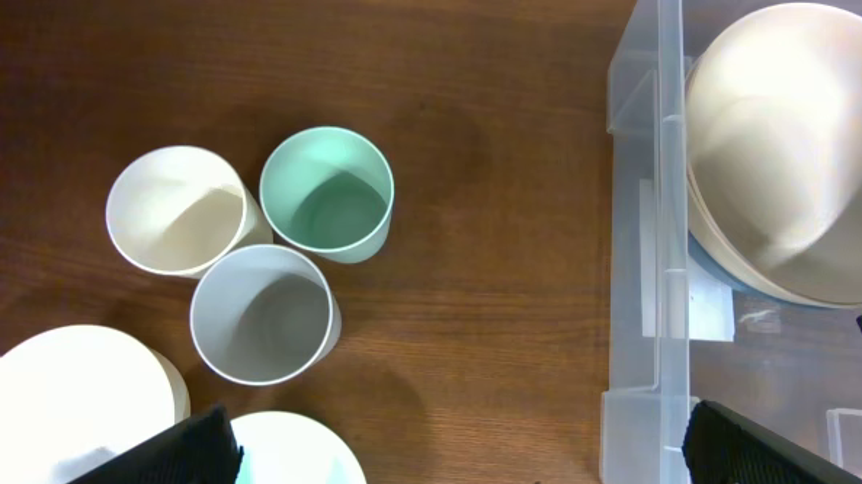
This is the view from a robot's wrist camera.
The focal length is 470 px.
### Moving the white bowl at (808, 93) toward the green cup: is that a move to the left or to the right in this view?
left

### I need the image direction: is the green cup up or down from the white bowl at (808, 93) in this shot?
down

